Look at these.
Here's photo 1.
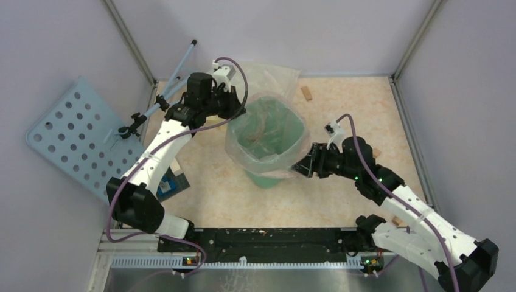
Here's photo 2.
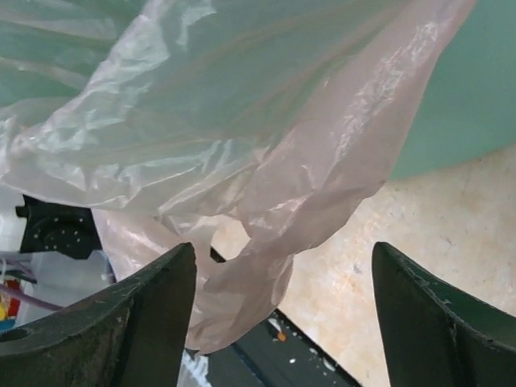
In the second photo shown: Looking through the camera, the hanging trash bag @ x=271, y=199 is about 13.3 centimetres away.
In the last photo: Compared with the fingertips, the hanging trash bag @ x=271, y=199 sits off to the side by 0.3 centimetres to the left.
